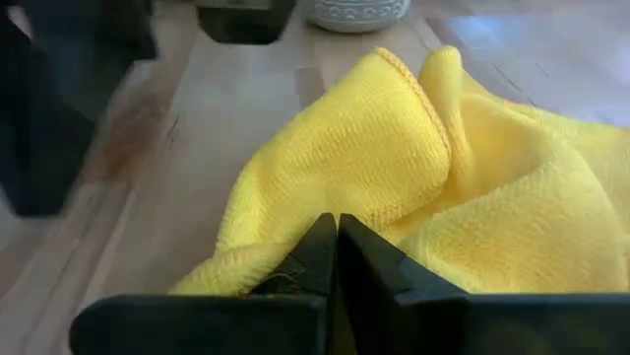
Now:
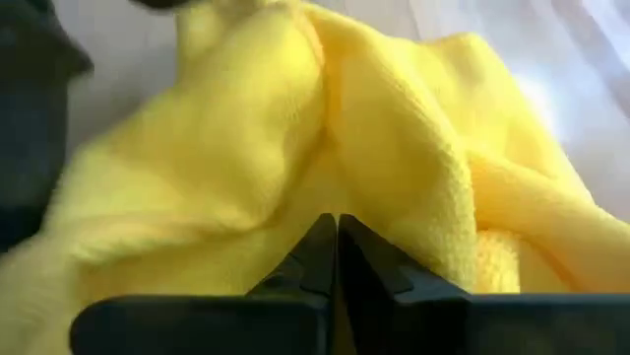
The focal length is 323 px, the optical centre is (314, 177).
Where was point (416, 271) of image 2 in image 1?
on the gripper
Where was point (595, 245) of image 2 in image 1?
out of view
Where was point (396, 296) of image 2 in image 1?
on the gripper
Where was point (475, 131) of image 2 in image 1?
out of view
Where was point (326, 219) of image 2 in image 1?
on the gripper
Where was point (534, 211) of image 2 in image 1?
out of view
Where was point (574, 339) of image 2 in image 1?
on the gripper
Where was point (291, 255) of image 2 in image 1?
on the gripper
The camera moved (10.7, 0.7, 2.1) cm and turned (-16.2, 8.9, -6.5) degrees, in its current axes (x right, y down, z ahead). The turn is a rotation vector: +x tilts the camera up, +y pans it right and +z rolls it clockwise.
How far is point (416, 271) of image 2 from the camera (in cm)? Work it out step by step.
Same point in image 1: it moves with the camera, so can't triangulate
Depth ≈ 6.8 cm
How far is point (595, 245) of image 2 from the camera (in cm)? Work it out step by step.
Same point in image 1: out of view, so can't triangulate
Depth ≈ 10.3 cm
